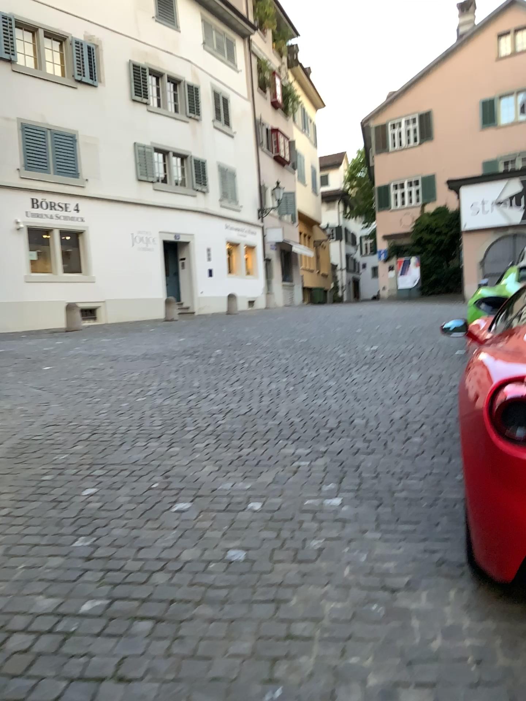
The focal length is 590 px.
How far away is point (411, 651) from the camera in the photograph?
198 cm

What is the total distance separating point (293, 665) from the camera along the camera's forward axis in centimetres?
196

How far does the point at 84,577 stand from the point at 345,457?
6.65 ft

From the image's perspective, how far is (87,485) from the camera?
3846 millimetres

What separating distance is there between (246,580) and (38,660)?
86 cm

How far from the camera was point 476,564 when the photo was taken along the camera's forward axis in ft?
7.19

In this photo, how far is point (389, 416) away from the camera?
4.99 m

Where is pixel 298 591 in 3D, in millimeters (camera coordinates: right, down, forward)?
(151, 1022, 2404)

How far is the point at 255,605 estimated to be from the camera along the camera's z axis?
7.64 feet

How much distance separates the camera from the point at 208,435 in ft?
16.0

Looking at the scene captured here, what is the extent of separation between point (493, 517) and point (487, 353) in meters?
0.61

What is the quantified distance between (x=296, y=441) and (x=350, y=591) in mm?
2194

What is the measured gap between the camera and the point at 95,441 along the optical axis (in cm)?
486

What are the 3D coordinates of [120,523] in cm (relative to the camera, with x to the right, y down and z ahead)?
(-78, 99, 321)

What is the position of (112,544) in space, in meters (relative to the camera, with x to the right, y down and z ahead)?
(-0.75, 1.02, 2.94)

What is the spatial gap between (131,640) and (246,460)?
208 cm

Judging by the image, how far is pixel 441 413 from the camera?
16.3 ft

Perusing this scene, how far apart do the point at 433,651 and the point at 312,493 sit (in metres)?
1.53
